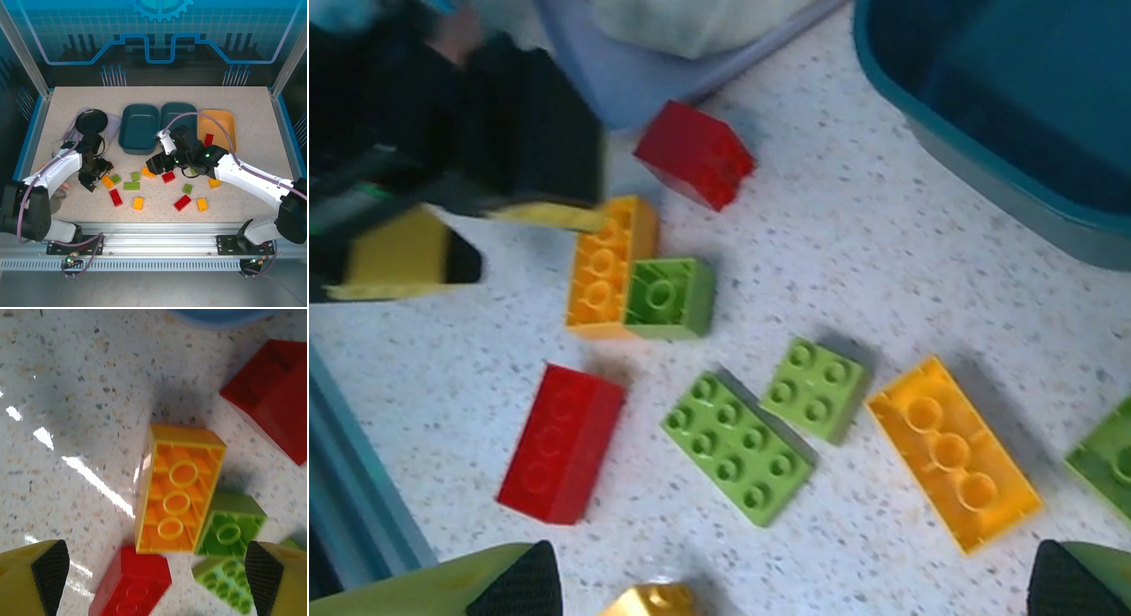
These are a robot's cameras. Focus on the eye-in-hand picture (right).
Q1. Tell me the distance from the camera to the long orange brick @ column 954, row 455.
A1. 0.241 meters

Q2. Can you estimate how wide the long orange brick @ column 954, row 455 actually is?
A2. 0.031 meters

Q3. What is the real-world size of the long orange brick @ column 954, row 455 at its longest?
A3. 0.063 meters

